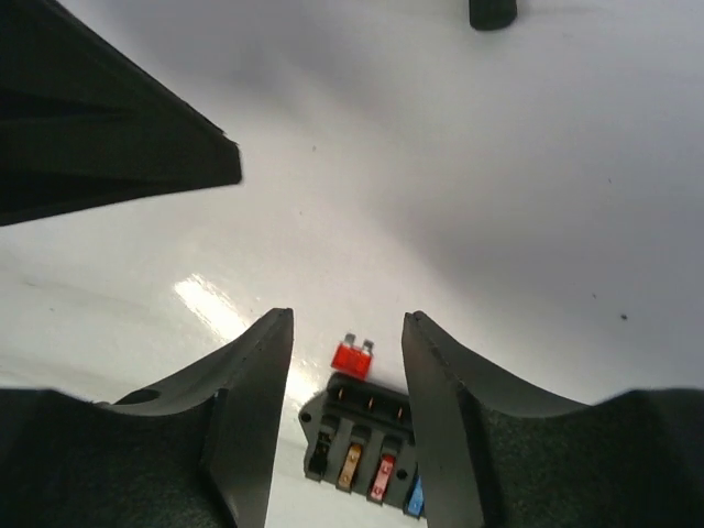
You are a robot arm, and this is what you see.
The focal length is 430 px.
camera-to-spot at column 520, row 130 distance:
7.9 inches.
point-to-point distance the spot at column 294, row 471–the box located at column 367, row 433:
2.7 inches.
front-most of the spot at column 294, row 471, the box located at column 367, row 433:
The box located at column 367, row 433.
